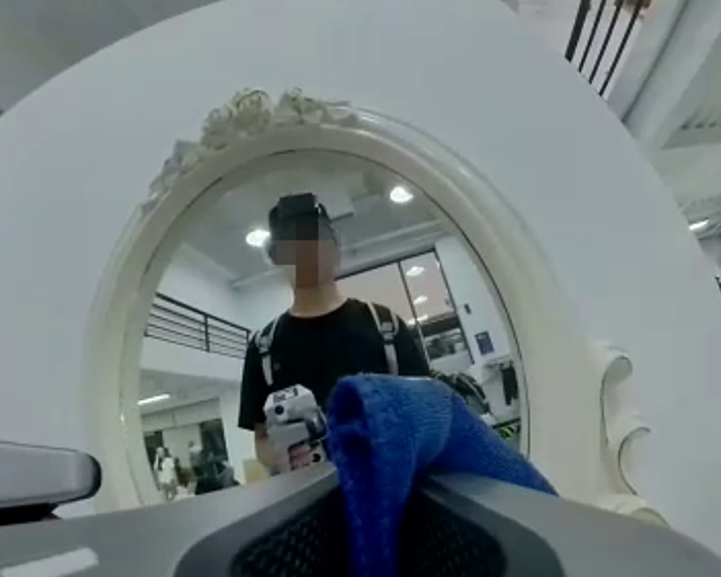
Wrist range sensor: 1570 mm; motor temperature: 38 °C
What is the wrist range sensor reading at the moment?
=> It reads 1570 mm.
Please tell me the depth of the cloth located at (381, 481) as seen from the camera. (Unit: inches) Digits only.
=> 2.9
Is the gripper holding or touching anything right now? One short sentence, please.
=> Yes, a fuzzy blue cloth is at the gripper.
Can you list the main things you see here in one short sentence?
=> I can see an oval mirror in an ornate white frame, a person's reflection, a blue cloth, ceiling lights and a black railing.
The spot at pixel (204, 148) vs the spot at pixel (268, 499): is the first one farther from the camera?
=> yes
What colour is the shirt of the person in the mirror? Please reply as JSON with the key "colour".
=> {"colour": "black"}
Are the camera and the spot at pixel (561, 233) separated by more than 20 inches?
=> no
